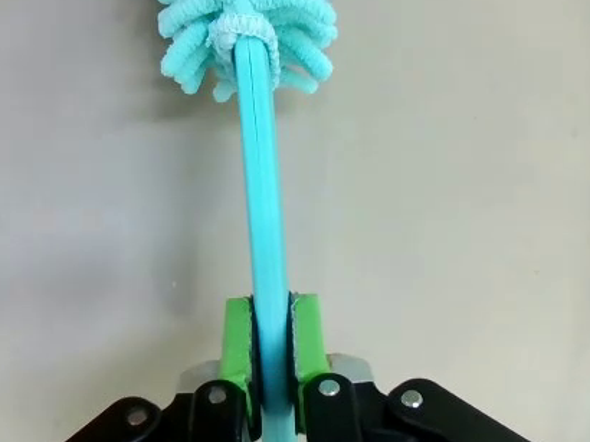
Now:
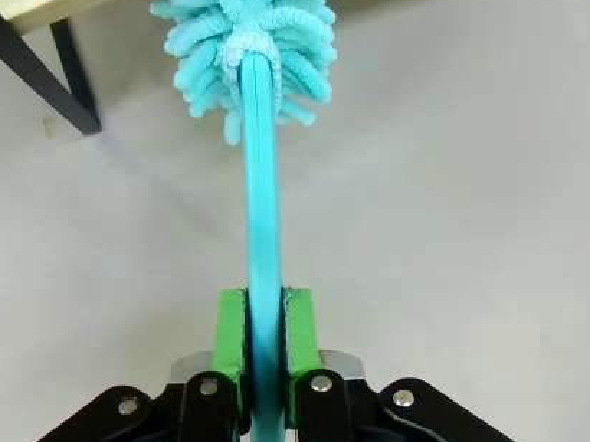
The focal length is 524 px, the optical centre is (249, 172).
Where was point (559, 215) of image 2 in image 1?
[114, 227]
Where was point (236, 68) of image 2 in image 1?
moved
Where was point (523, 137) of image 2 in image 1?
[92, 88]
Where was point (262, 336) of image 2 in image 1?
moved
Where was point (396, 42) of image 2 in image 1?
out of view
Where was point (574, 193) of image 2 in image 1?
[161, 205]
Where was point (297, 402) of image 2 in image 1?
on the gripper
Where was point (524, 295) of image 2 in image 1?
[8, 327]
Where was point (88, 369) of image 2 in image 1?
out of view
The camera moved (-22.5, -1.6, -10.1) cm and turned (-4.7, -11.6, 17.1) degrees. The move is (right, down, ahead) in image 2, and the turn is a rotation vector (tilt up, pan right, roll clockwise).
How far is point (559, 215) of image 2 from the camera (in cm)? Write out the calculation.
In image 1: (114, 227)
Lens distortion: too large to triangulate
Estimated depth ≈ 32.5 cm
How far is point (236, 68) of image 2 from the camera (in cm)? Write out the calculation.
In image 1: it moved, so can't triangulate
Estimated depth ≈ 16.6 cm
